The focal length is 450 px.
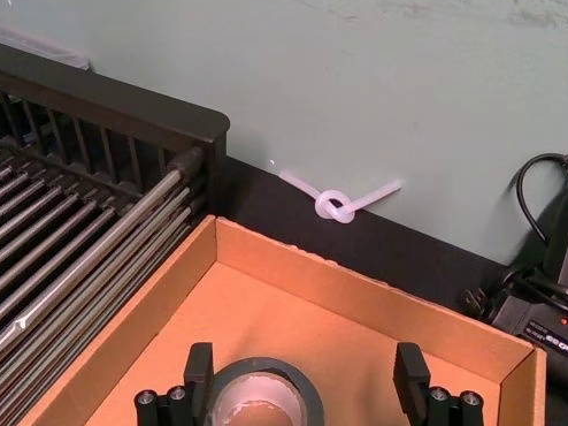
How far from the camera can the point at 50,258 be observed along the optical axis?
0.29 m

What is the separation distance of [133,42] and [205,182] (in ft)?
0.58

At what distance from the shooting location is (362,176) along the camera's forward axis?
33.8 cm

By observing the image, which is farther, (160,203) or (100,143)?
(100,143)

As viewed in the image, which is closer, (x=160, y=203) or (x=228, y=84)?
(x=160, y=203)

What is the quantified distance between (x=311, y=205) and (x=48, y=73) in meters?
0.21

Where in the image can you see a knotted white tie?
(335, 204)

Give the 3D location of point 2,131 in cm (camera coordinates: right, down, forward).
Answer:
(-22.1, -6.4, 35.7)

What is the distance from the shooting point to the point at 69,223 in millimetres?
307

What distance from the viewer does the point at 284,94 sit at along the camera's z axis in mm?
331

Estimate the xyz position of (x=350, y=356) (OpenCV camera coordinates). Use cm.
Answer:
(3.9, 8.3, 26.1)

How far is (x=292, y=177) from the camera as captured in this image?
374 millimetres

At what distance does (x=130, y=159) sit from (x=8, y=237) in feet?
0.31

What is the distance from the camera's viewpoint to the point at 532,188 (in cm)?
27.4

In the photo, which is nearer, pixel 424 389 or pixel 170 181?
pixel 424 389

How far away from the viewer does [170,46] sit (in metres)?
0.36

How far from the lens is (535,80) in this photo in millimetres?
240

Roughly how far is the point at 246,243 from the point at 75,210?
137mm
